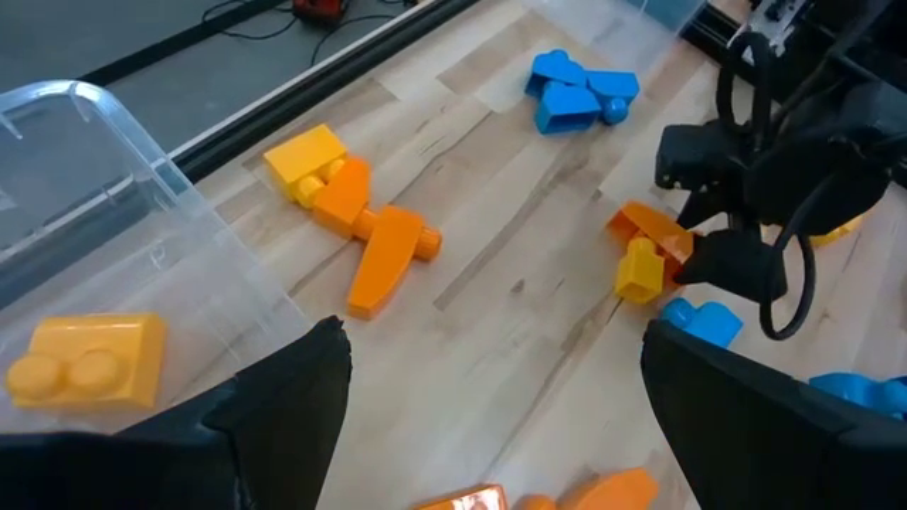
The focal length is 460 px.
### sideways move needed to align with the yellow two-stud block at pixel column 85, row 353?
Left 24.8 cm.

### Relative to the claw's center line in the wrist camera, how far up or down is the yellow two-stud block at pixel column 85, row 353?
Down 10.0 cm.

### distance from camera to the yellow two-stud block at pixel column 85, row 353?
29.0 cm.

